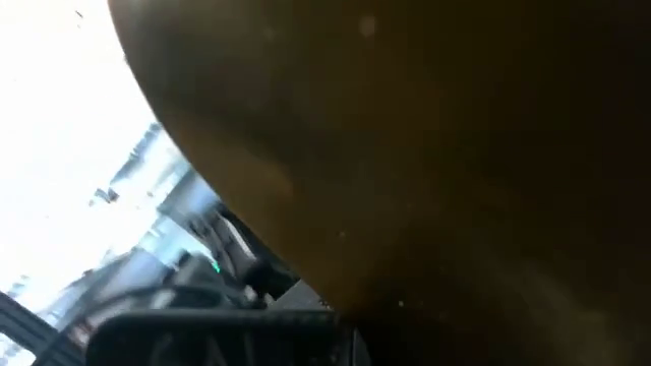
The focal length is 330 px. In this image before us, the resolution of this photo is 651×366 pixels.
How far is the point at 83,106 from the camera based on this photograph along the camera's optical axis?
2876 millimetres

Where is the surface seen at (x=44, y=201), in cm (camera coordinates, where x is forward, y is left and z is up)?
(314.8, 275.4, -16.6)

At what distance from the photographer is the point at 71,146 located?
3.034 metres

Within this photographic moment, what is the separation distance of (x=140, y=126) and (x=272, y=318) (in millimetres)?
4009

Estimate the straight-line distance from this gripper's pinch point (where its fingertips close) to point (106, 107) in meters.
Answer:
3.670

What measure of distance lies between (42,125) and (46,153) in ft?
0.950

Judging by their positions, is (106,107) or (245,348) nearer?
(245,348)

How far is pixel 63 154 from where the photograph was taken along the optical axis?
9.878 ft

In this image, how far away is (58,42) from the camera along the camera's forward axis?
2442mm

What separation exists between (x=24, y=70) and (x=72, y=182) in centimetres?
122.2

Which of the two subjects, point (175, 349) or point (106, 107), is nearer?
point (175, 349)

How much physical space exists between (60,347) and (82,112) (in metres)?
3.085

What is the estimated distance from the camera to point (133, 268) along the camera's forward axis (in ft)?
14.940

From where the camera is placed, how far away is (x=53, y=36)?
7.854ft

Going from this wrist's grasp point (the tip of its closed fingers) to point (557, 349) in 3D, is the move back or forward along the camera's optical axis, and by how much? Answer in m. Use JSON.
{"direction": "back", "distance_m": 0.075}

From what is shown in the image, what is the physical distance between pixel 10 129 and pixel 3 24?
2.768 feet

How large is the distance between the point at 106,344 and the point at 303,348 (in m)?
0.021

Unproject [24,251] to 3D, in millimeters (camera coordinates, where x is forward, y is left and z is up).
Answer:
(3277, 3061, -677)

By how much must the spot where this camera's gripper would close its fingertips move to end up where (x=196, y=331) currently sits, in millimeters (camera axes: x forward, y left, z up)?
(-75, 24, 3)

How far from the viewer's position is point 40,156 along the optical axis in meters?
2.877

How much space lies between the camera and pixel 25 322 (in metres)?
0.534

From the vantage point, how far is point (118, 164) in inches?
139.14

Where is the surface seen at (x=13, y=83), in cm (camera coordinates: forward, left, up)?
(240.9, 233.0, 75.0)
